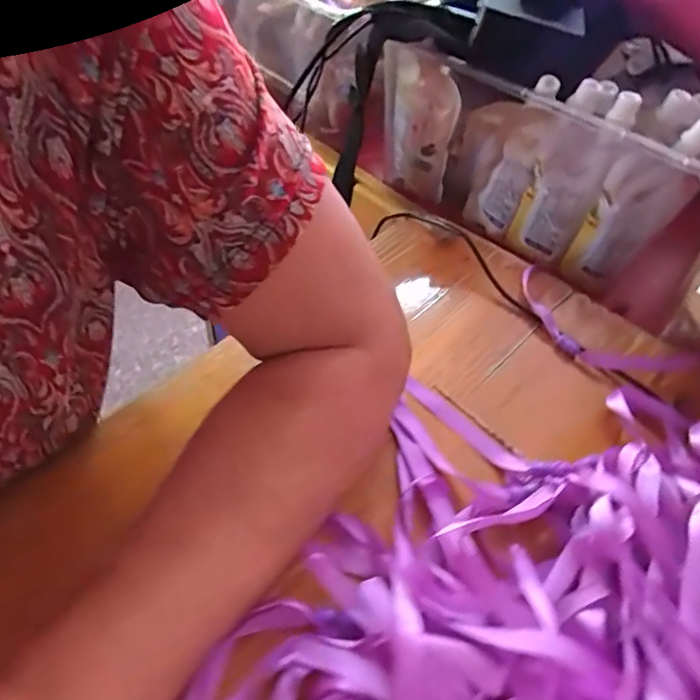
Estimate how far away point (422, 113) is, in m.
0.48
